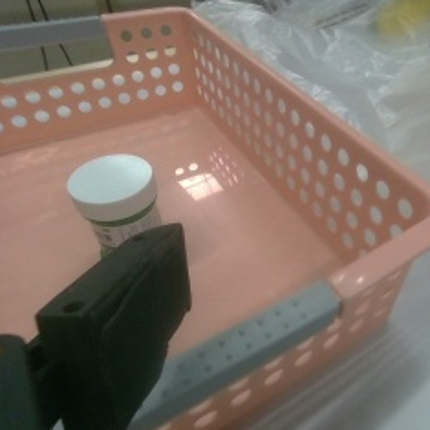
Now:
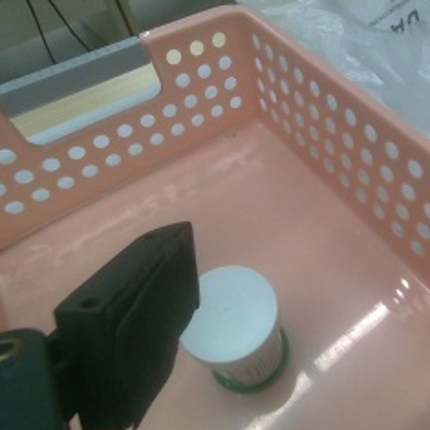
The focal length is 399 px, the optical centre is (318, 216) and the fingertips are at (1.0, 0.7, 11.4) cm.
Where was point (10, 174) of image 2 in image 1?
out of view
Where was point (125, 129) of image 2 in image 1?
[78, 86]
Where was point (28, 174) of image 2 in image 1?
out of view
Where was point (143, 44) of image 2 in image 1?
[101, 22]
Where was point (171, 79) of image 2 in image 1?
[122, 54]
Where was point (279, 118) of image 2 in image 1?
[214, 102]
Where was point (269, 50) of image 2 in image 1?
[209, 45]
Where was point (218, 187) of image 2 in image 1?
[150, 145]
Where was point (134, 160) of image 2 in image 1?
[83, 116]
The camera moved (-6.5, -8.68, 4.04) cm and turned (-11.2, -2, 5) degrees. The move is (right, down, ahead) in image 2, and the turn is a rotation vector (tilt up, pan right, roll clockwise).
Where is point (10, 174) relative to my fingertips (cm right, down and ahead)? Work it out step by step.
In image 1: out of view, so can't triangulate
Depth by eye ≈ 22.0 cm
Right of the camera ≈ -17.3 cm
Down from the camera ≈ -2.3 cm
Offset = (right, down, depth) − fingertips = (-17.3, -2.3, 22.0) − (1.0, 0.7, 11.4) = (-18.3, -3.0, 10.6) cm
Would the fingertips close on that exact spot? no
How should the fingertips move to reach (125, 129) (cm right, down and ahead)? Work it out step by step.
In image 1: (78, 86)
Lens distortion: small
With the camera's turn undone = (78, 86) rotated by (11.2, 2, -5) degrees = (63, 20)
Parallax in y = 20 − 129 = -109 px
Pixels from centre = 20 − 216 = -196 px
Depth = (focal length × move down − pixels from centre × move ahead) ÷ parallax = (399 × (-8.68) − (-196) × 4.04) ÷ (-109) = (-3463.32 − (-791.84)) ÷ (-109) = -2671.48 ÷ (-109) = 24.5 cm
Right of the camera ≈ -12.0 cm
Down from the camera ≈ -5.4 cm
Offset = (right, down, depth) − fingertips = (-12.0, -5.4, 24.5) − (1.0, 0.7, 11.4) = (-13.0, -6.1, 13.1) cm
Would the fingertips close on that exact spot? no
